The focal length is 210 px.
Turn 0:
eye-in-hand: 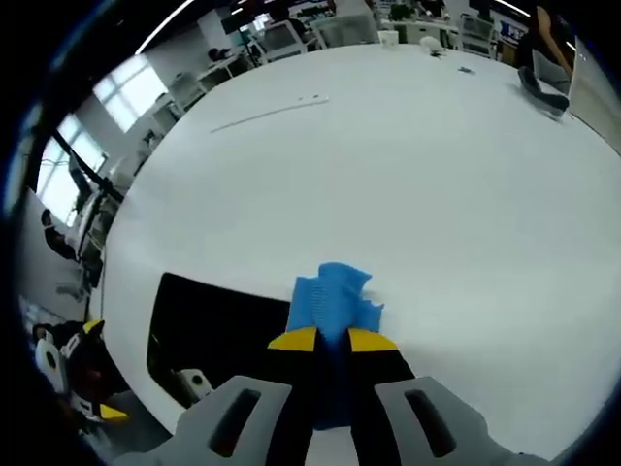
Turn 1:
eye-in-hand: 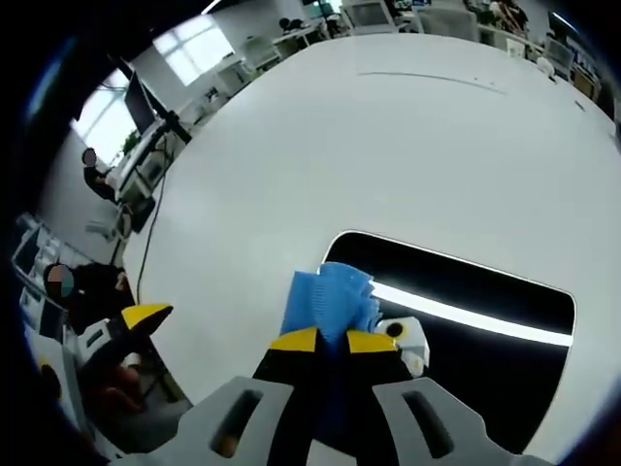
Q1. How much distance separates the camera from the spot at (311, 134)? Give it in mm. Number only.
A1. 250

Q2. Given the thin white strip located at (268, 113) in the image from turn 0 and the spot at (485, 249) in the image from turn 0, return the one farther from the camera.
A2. thin white strip located at (268, 113) in the image from turn 0

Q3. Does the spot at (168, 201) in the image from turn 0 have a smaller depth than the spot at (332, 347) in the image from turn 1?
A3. nope

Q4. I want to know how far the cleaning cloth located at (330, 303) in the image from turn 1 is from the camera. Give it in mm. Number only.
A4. 108

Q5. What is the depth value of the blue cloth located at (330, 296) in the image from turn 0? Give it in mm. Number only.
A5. 111

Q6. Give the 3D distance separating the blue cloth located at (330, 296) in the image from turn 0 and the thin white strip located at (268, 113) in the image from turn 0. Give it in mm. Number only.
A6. 394

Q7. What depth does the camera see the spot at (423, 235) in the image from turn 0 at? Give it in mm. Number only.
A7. 166

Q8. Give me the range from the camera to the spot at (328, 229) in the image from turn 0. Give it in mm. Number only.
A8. 193

